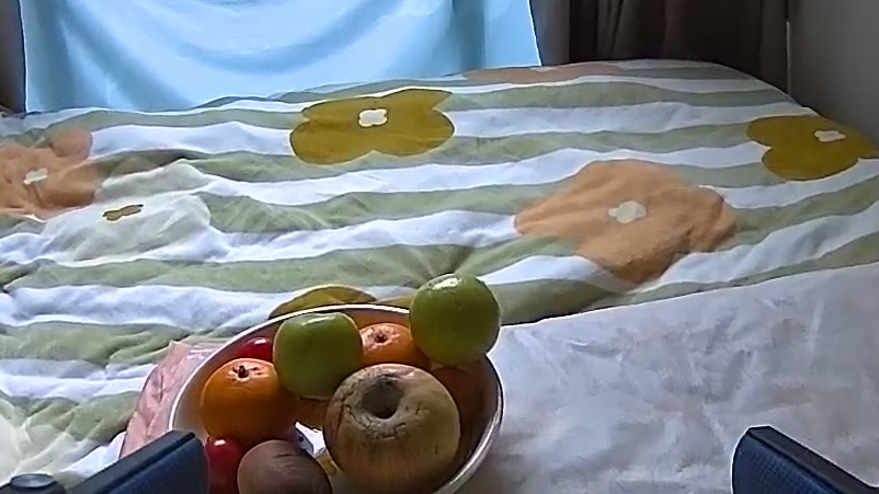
If this photo were mirrored left to right, would the kiwi @ column 281, row 486 end up on the right half? yes
Suppose the kiwi @ column 281, row 486 gets flicked horizontally so it leaves the picture as soon as possible. Does it go right or left? left
